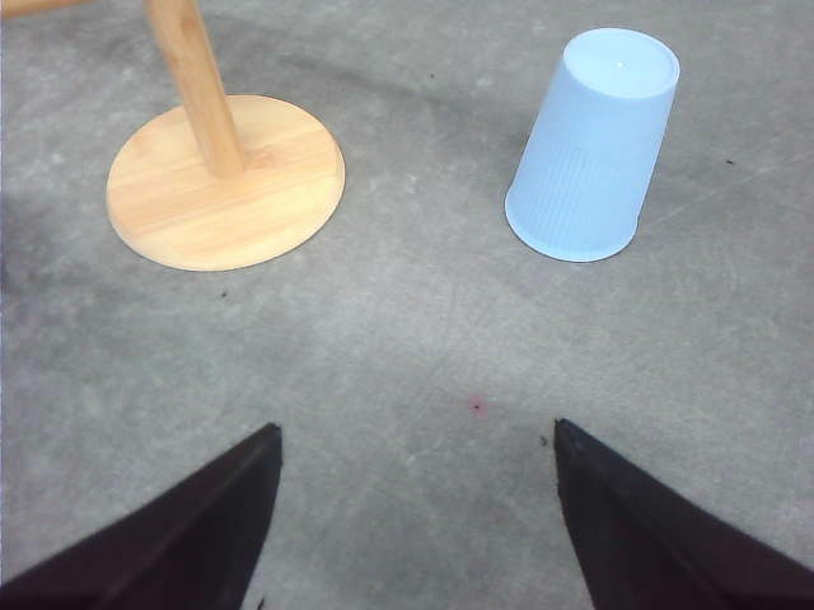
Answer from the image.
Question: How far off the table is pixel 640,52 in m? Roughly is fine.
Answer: 0.11 metres

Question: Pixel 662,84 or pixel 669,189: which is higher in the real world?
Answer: pixel 662,84

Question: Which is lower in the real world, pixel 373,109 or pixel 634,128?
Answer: pixel 373,109

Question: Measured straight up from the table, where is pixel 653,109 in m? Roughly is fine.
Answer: 0.10 metres

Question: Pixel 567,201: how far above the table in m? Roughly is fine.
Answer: 0.04 metres

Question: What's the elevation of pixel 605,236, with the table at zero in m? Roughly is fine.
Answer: 0.02 metres

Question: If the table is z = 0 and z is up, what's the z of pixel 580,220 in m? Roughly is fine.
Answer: 0.03 metres

